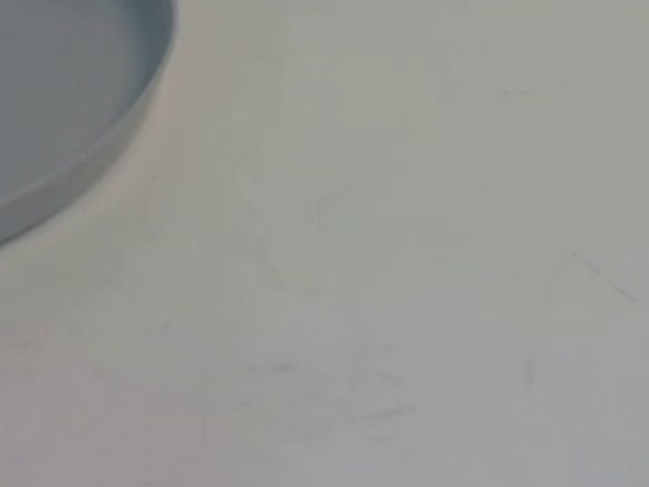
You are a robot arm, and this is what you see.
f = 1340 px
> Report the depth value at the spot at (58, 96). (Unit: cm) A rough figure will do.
38 cm
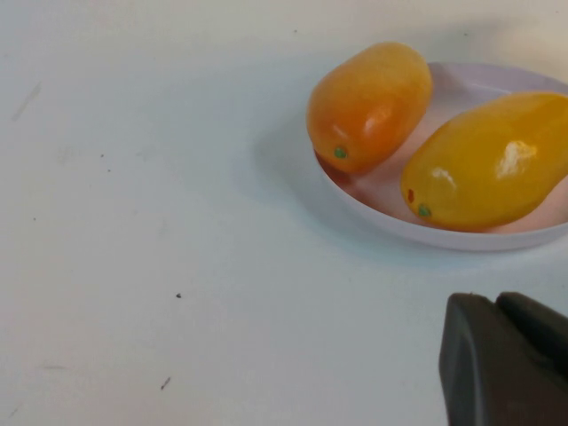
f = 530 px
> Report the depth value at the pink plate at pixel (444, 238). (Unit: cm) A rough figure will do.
27 cm
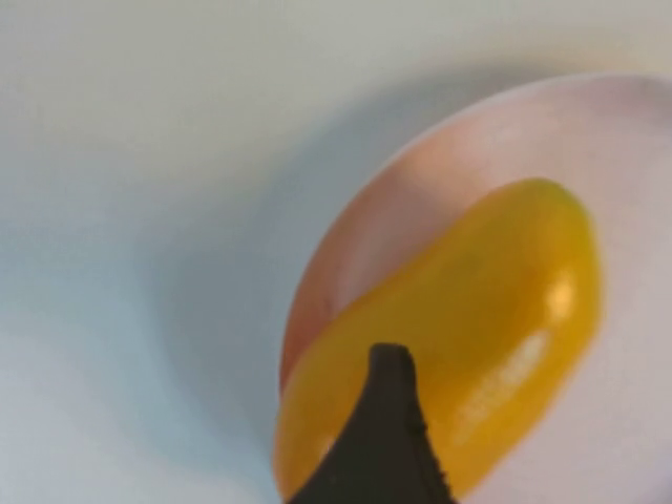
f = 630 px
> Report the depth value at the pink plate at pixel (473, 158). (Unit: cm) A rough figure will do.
19 cm
